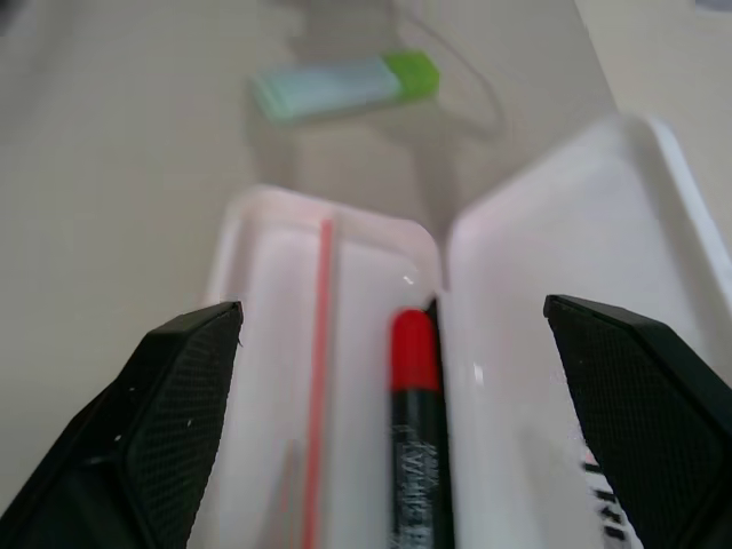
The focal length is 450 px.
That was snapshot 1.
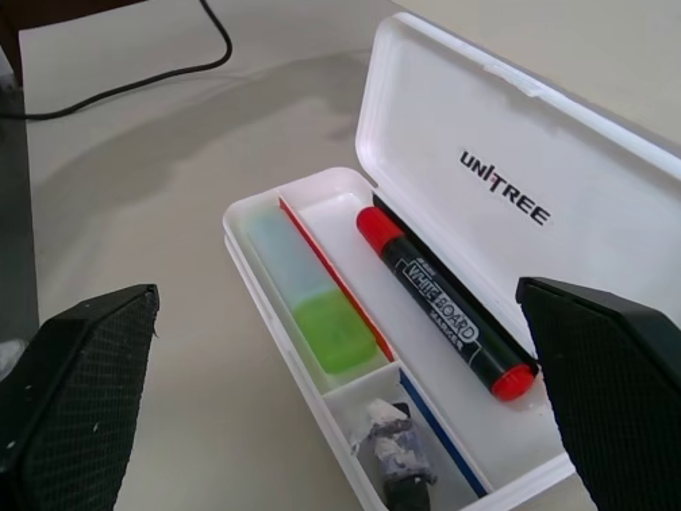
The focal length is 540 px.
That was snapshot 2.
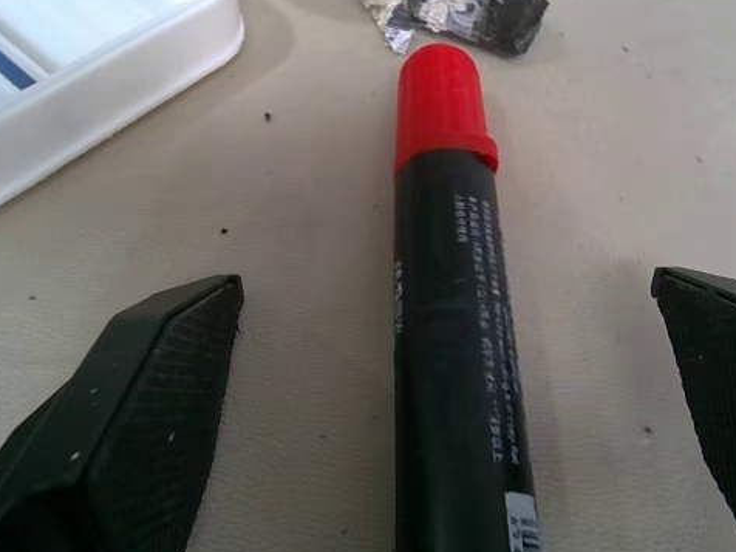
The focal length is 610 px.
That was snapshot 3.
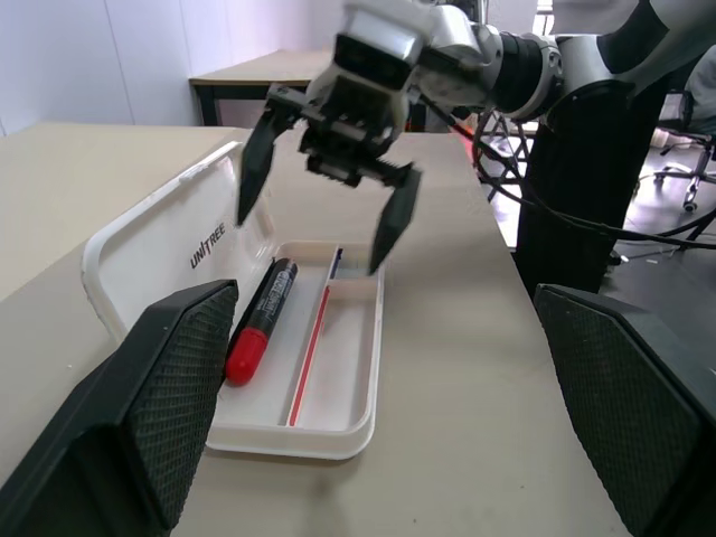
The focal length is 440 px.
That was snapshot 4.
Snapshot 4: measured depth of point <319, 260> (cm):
35.6
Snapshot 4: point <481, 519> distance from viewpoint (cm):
16.8
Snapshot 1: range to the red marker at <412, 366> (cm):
16.5
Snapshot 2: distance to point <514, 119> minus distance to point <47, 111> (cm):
-22.1
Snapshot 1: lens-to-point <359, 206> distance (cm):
21.2
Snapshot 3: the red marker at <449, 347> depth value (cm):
8.6
